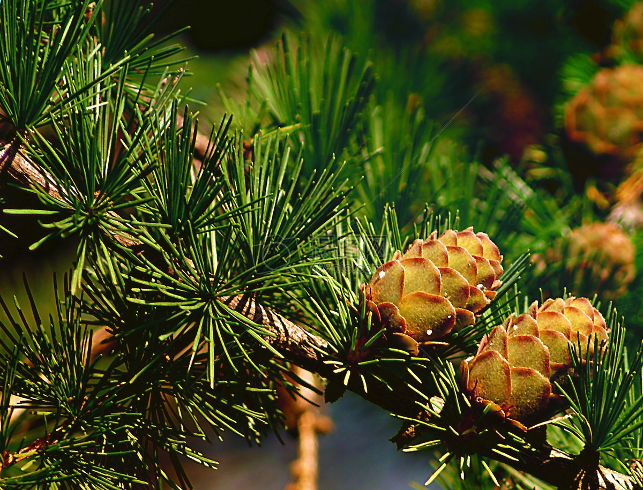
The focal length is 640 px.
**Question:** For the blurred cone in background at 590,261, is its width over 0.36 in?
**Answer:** yes

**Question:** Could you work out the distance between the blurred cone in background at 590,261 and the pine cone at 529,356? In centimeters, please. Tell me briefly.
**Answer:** Straight-line distance, the blurred cone in background at 590,261 to the pine cone at 529,356: 8 cm.

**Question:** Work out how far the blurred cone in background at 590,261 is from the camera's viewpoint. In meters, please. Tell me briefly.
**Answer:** From the lens, the blurred cone in background at 590,261 is about 0.18 m away.

